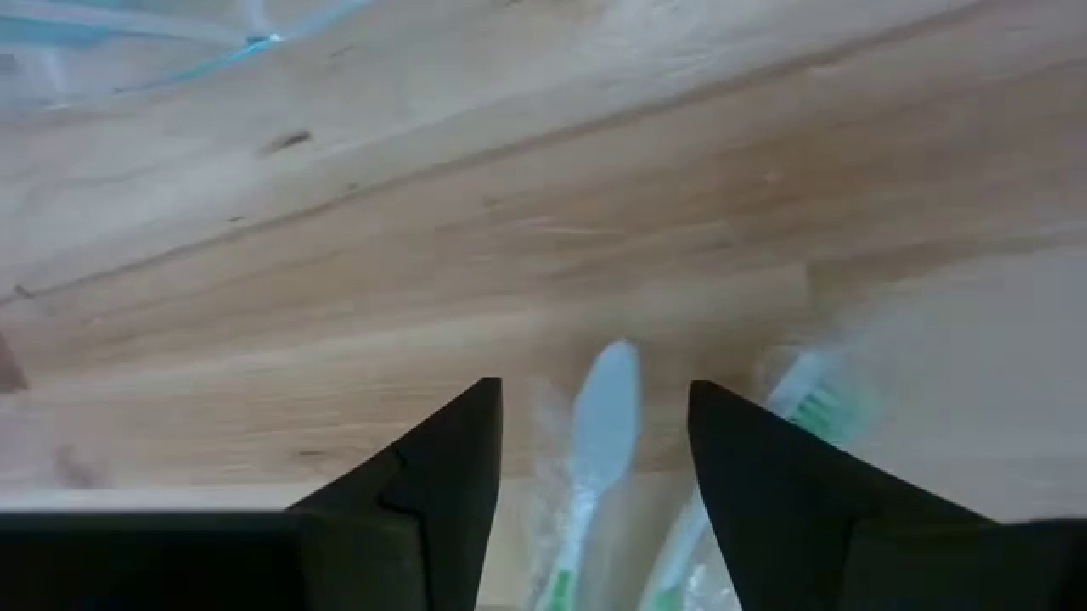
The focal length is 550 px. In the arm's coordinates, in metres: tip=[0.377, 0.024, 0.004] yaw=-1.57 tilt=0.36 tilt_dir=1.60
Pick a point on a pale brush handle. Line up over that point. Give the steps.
Pale brush handle: pixel (598, 423)
Where the gripper would land: (613, 369)
Offset right in the image ≈ -0.002 m
Offset up in the image ≈ -0.014 m
Image right, in the arm's axes = (cos(yaw), sin(yaw)) = (cos(-1.57), sin(-1.57)) = (0.001, -1.000)
Image up, in the arm's axes = (-sin(yaw), cos(yaw)) = (1.000, 0.001)
Move = offset right * image right + offset up * image up = -0.002 * (0.001, -1.000) + (-0.014) * (1.000, 0.001) = (-0.014, 0.002) m
Goal = tip + move = (0.377, 0.024) + (-0.014, 0.002) = (0.363, 0.026) m
Length of the move = sqrt((-0.014)^2 + 0.002^2) = 0.014 m
Already lined up (within 0.02 m)? 0.014 < 0.02, so yes
